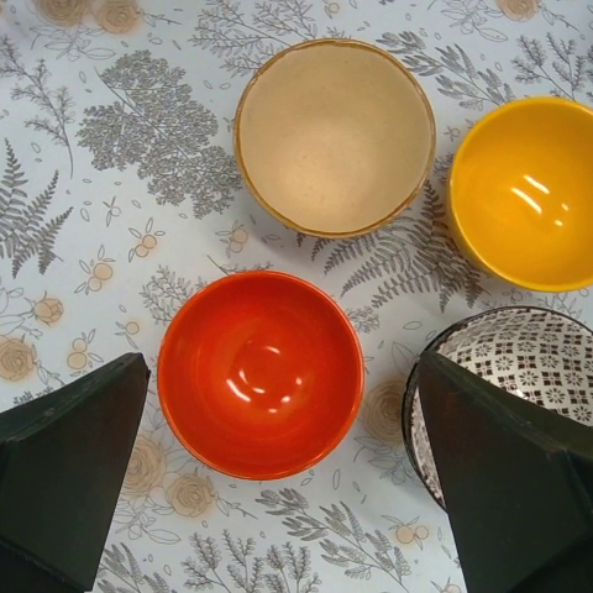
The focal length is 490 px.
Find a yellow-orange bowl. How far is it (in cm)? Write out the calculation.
Location: (550, 184)
Edge pixels: (549, 98), (549, 290)
Apparent size = 290 - 98 = 192 px
True size ~ 11.0 cm
Depth = focal length * true size / apparent size = 490 * 11.0 / 192 = 28.1 cm
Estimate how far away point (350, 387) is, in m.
0.265
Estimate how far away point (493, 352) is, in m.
0.282
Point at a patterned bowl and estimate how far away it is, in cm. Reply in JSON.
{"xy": [536, 352], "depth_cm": 27.2}
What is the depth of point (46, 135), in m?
0.331
